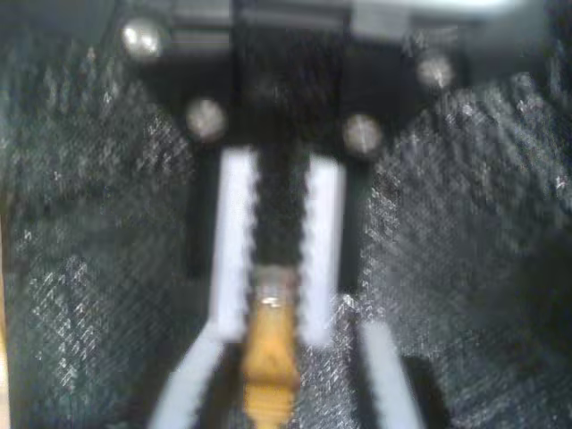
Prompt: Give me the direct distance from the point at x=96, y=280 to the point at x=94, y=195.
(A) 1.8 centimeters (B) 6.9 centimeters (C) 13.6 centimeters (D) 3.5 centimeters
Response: (B) 6.9 centimeters

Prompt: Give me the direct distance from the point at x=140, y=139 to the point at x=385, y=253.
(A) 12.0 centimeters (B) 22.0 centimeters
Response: (B) 22.0 centimeters

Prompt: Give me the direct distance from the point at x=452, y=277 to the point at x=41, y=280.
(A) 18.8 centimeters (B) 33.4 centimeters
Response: (B) 33.4 centimeters

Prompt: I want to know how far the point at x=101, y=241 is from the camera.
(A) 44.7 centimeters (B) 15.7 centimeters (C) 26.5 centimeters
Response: (A) 44.7 centimeters

